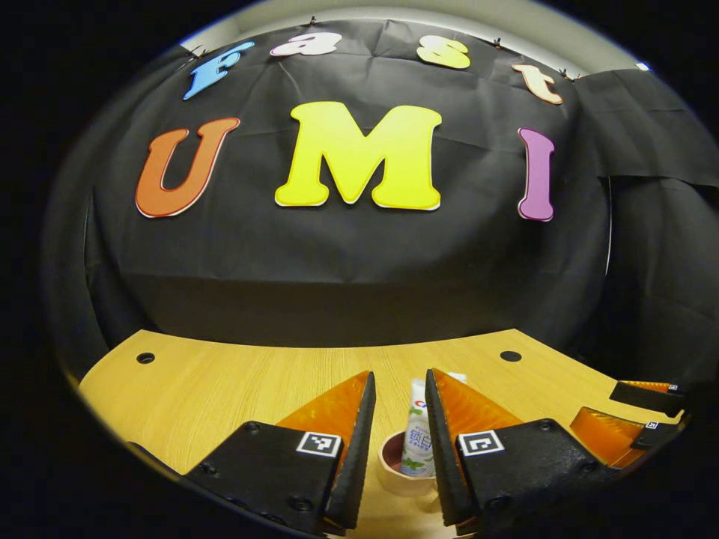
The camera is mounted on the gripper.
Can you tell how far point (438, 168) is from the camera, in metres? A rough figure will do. 0.47
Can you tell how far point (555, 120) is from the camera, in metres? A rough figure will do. 0.42
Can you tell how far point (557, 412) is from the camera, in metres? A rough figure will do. 0.22
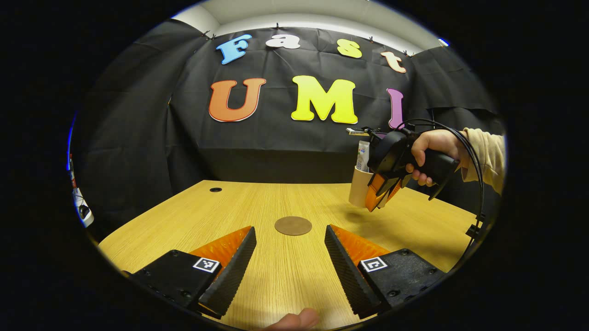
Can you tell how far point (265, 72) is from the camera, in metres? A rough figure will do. 0.62
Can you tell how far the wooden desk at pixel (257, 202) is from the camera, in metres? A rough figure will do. 0.47
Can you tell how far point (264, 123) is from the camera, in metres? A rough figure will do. 0.65
